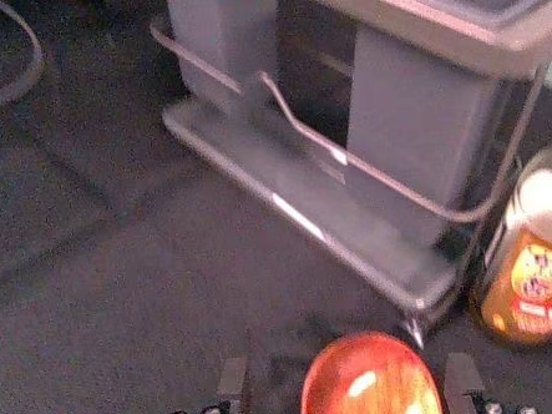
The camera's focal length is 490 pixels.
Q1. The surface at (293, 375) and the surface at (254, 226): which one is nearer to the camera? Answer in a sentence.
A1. Pretty sure it's the surface at (293, 375).

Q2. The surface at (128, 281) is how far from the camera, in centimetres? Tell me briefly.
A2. 28.5 cm.

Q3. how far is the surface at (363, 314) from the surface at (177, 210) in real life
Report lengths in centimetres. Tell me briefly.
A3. ~13.3 cm

